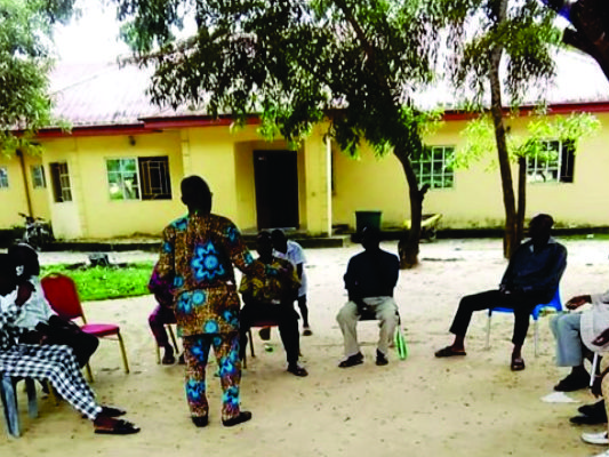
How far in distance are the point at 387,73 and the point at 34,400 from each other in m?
5.16

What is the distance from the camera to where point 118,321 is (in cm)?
601

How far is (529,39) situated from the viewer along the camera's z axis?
5.14 m

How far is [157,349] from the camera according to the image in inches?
181

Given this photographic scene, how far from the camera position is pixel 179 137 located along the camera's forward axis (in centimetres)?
1244

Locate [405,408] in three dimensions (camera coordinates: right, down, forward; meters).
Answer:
(0.62, 1.11, 3.40)

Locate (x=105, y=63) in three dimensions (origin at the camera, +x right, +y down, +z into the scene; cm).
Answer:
(-619, -515, 1744)

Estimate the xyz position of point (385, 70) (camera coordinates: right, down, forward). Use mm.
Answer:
(991, -1930, 6708)

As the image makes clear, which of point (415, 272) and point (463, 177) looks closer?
point (415, 272)

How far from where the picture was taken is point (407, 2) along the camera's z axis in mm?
6679

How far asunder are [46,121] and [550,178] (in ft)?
33.5

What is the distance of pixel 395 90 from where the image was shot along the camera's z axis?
6.94 metres

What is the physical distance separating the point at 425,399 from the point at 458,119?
9146 mm

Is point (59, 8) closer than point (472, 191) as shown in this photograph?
Yes

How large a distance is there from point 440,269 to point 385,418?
549 cm

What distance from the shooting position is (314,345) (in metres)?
4.81

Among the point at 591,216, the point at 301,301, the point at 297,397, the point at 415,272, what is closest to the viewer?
the point at 297,397

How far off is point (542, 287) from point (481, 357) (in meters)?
0.71

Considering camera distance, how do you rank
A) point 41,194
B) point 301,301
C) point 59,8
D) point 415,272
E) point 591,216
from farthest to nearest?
1. point 41,194
2. point 591,216
3. point 415,272
4. point 59,8
5. point 301,301

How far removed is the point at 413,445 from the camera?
2923 millimetres

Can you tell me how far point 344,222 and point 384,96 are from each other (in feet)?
20.6

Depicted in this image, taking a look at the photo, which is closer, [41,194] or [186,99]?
[186,99]

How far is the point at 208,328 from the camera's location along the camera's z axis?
3.14 metres
